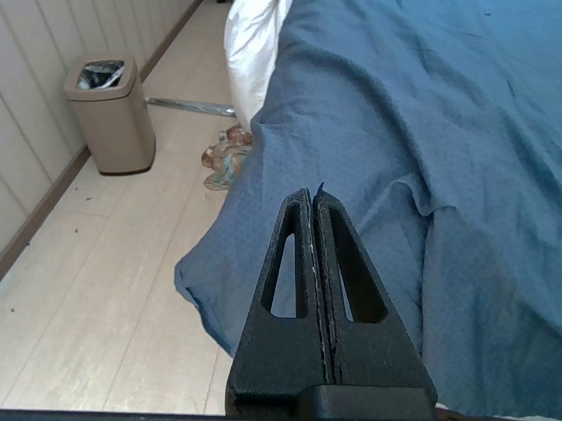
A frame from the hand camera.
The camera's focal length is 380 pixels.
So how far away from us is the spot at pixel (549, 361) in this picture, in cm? Depth: 30.5 cm.
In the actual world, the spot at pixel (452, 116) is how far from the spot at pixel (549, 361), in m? I get 0.250 m.
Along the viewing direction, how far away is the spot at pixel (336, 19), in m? The depth is 0.576 m.
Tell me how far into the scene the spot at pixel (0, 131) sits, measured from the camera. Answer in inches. 34.5 in from the camera.
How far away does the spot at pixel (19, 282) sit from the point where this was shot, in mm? About 914 mm.
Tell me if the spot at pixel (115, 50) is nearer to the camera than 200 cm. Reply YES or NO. YES.
